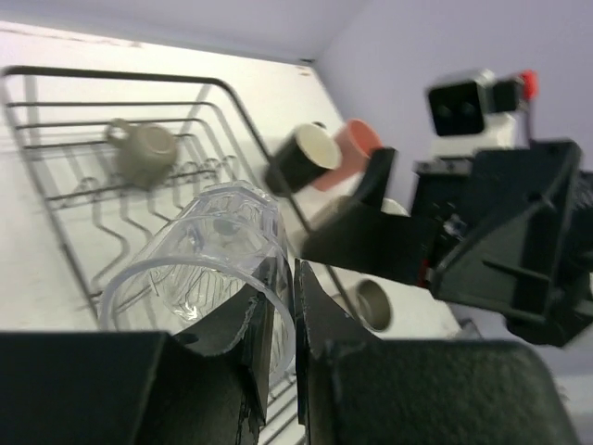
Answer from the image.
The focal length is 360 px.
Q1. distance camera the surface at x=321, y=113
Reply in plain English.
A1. Roughly 81.9cm.

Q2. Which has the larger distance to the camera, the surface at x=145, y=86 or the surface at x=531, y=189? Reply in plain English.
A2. The surface at x=145, y=86.

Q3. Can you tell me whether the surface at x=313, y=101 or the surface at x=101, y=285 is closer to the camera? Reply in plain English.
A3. That's the surface at x=101, y=285.

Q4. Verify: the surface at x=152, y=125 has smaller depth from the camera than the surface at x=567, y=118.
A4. yes

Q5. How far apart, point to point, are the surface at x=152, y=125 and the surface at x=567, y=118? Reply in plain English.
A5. Somewhere around 69.2cm.

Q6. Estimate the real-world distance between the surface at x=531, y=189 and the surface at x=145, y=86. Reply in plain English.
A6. roughly 52.3cm

